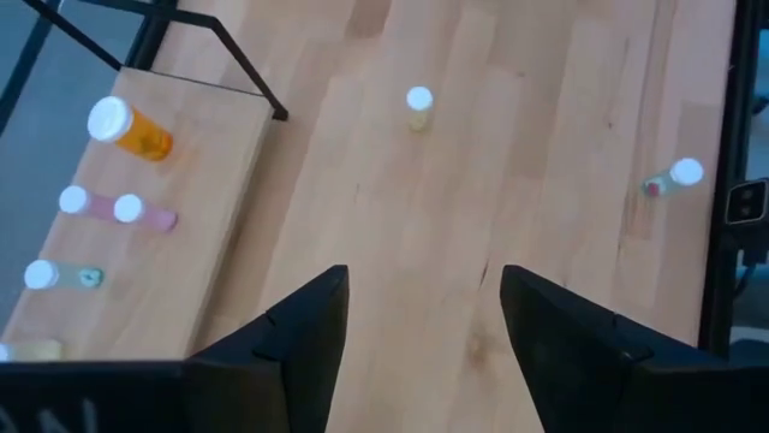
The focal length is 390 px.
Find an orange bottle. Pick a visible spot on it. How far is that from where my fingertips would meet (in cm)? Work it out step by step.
Where the fingertips would meet: pixel (423, 288), depth: about 11.0 cm
Orange bottle: pixel (121, 126), depth: about 36.7 cm
Ahead = object depth - fingertip depth = 36.7 - 11.0 = 25.7 cm
Right of the fingertips: about -26.4 cm
Down from the fingertips: about -10.8 cm
Distance = sqrt(ahead^2 + right^2 + down^2) = sqrt(25.7^2 + (-26.4)^2 + (-10.8)^2) = 38.4 cm
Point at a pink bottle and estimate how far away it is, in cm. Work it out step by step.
Pixel: (135, 211)
Edge pixels: (114, 204), (176, 220)
Size in pixels = sqrt((176 - 114)^2 + (220 - 204)^2) = 64 px
True size: about 6.2 cm
Depth = focal length * true size / size in pixels = 390 * 6.2 / 64 = 37.8 cm
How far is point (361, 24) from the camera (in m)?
0.509
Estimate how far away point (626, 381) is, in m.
0.058
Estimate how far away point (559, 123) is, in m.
0.466
